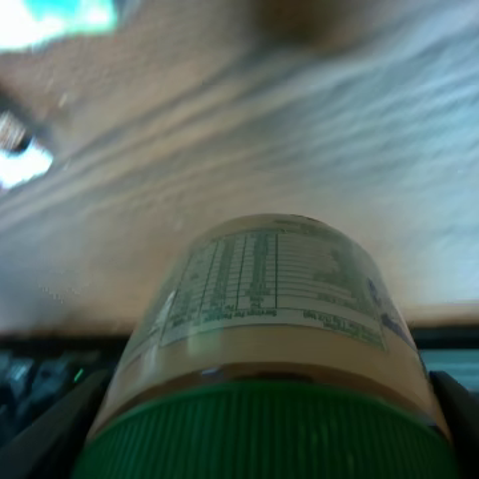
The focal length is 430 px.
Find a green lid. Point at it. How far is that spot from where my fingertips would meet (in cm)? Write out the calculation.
Where the fingertips would meet: at (282, 395), depth ≈ 9.5 cm
Green lid: at (270, 430), depth ≈ 5.9 cm
Forward = object depth - fingertip depth = 5.9 - 9.5 = -3.6 cm
Right of the fingertips ≈ -0.2 cm
Down from the fingertips ≈ -0.8 cm
Straight-line distance = √(forward² + right² + down²) = √((-3.6)² + (-0.2)² + (-0.8)²) = 3.7 cm
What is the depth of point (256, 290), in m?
0.083
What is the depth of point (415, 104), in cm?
15.2
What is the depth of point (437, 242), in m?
0.209
